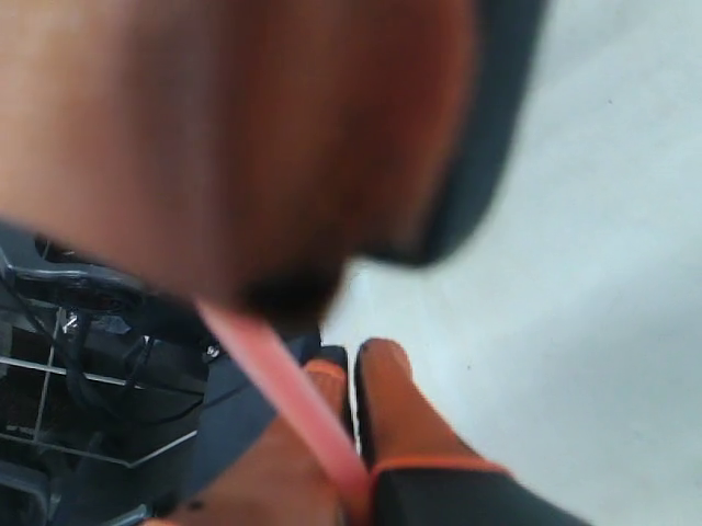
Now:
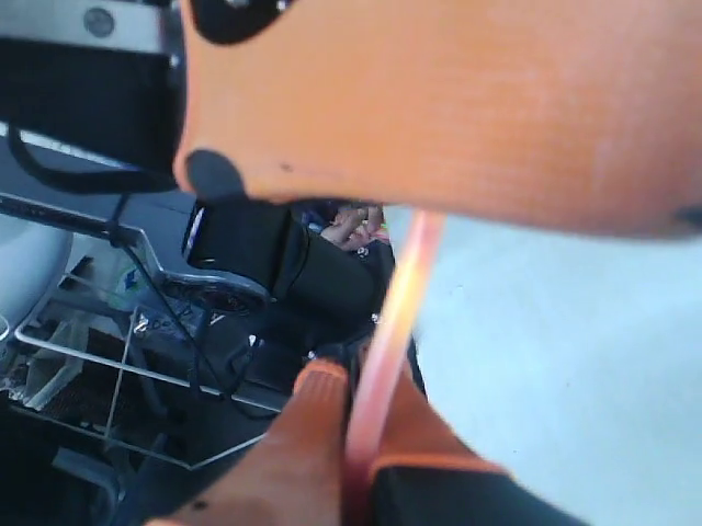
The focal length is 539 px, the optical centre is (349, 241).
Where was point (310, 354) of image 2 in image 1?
[210, 350]
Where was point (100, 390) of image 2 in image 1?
[30, 392]
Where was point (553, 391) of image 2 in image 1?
[449, 369]
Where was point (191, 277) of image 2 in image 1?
[46, 273]
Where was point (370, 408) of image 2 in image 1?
moved
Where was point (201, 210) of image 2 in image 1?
hidden
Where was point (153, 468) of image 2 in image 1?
[89, 469]
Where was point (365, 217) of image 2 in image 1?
hidden
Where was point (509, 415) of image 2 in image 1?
hidden
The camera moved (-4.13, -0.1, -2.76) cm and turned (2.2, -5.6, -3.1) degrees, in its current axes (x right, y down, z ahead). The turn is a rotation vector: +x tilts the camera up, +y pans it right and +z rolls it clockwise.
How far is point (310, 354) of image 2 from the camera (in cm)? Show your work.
In image 1: (210, 350)
Lens distortion: small
Without the rotation = (210, 350) rotated by (-2.2, 5.6, 3.1) degrees = (258, 363)
Parallax in x = 258 - 310 = -52 px
Pixels from centre = 258 - 349 = -91 px
Depth = (focal length · move right - pixels from centre · move ahead) / parallax = (539 · (-4.13) - (-91) · (-2.76)) / (-52) = (-2226.07 - 251.16) / (-52) = -2477.23 / (-52) = 47.6 cm
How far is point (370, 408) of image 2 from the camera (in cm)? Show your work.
In image 1: it moved, so can't triangulate
Depth ≈ 8.1 cm
